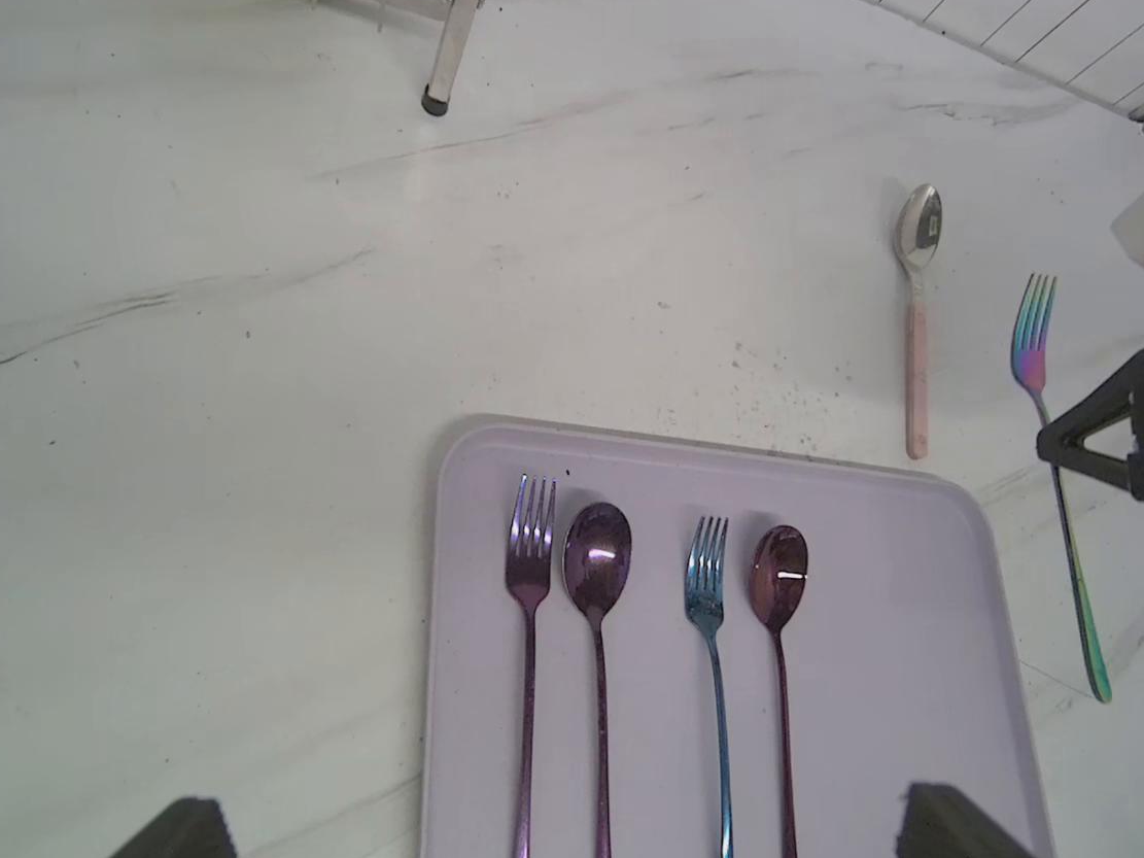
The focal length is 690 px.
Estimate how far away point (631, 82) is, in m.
0.48
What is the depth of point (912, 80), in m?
0.61
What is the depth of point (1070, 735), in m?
0.46
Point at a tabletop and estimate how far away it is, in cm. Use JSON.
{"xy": [262, 341], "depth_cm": 34.0}
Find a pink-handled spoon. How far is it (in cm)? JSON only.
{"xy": [920, 365], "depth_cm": 49.9}
